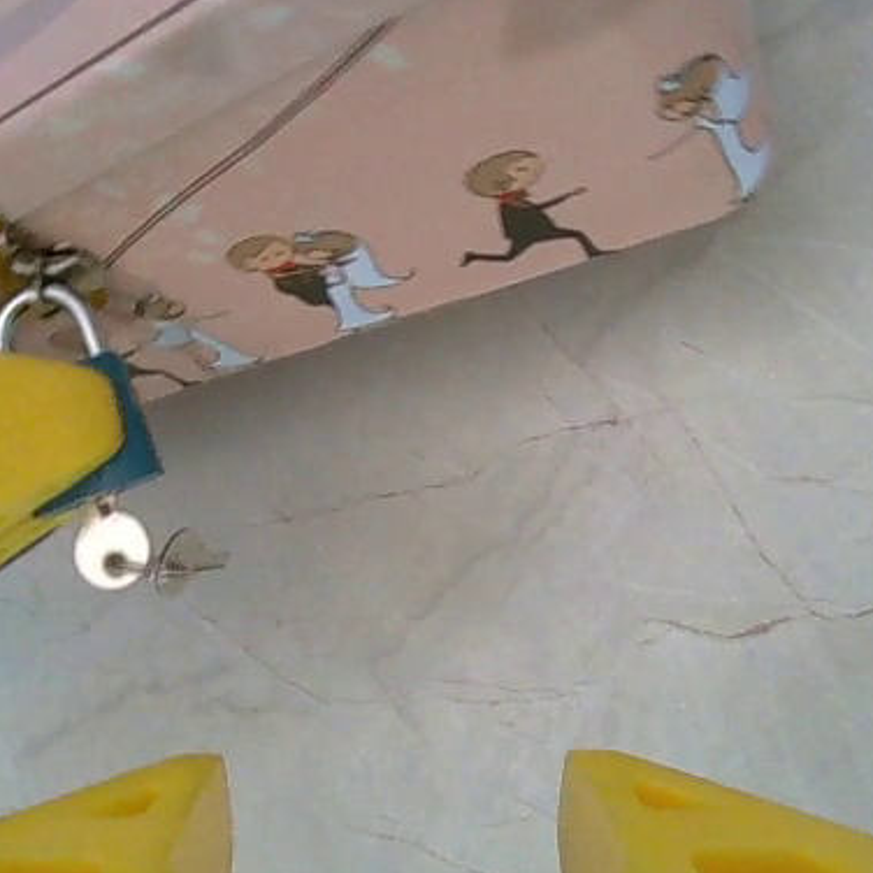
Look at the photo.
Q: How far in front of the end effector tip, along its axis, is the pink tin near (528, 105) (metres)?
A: Approx. 0.076 m
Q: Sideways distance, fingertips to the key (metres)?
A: Left: 0.050 m
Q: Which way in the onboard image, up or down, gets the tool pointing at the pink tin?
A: Up
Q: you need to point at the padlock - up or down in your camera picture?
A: Up
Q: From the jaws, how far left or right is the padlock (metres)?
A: Left: 0.067 m
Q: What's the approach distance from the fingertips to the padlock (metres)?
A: Approx. 0.103 m
